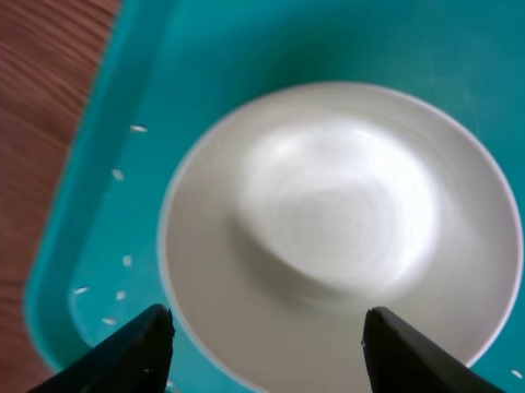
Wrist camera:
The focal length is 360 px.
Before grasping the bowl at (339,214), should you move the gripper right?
Yes
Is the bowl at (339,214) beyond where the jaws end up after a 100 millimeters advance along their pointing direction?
No
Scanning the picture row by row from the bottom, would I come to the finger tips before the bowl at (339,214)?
Yes
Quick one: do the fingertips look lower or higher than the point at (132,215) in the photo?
Lower
